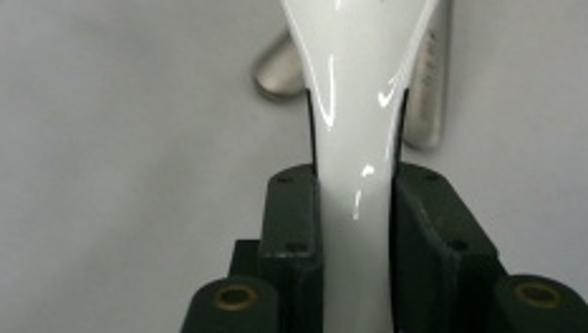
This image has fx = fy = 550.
Comparing pixel (460, 34) with pixel (440, 210), the nearer to the camera is pixel (440, 210).
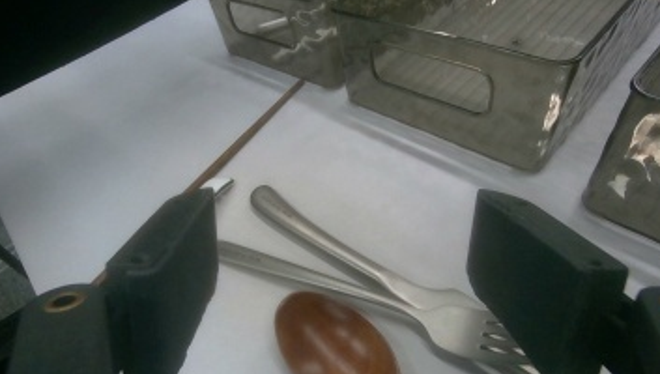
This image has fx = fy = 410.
Comparing pixel (479, 90) with pixel (576, 83), the nearer to the camera is pixel (576, 83).
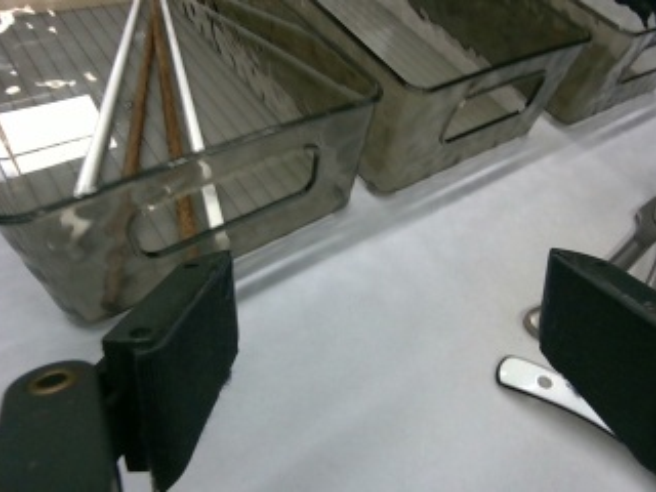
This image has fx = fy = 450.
Comparing pixel (294, 464) with pixel (408, 296), the nearer to the camera is pixel (294, 464).
